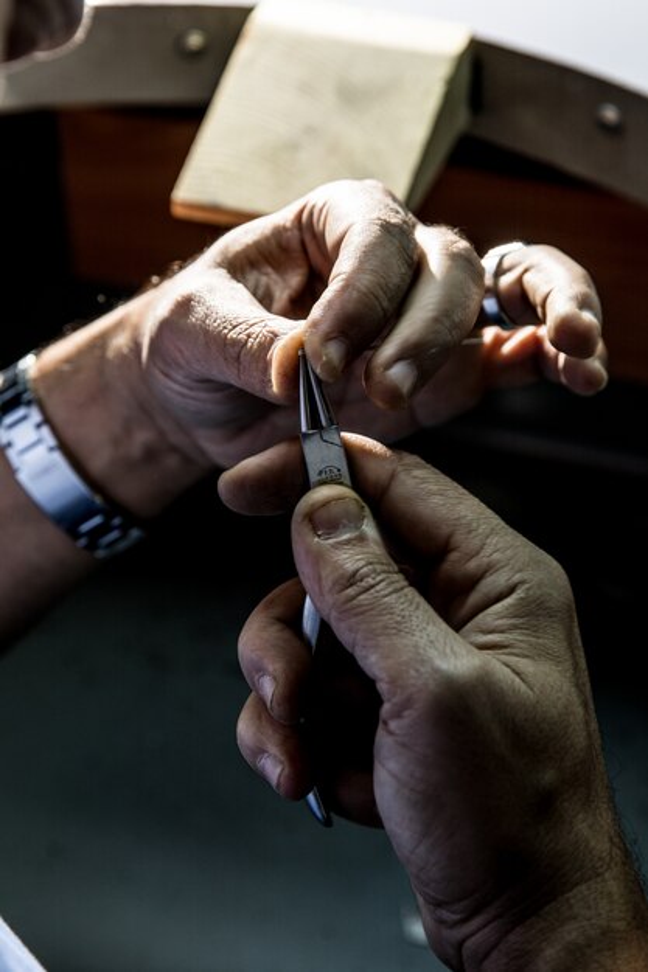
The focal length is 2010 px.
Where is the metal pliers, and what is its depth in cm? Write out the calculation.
Location: (319, 471)
Opposite edges: (300, 350), (324, 825)
Size in pixels = √((324 - 300)² + (825 - 350)²) = 476 px
Physical size ≈ 12.5 cm
Distance from the camera = focal length × physical size / size in pixels = 2010 × 12.5 / 476 = 52.8 cm
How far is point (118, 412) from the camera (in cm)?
70.1
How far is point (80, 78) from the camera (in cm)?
76.3
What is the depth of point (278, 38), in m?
0.729
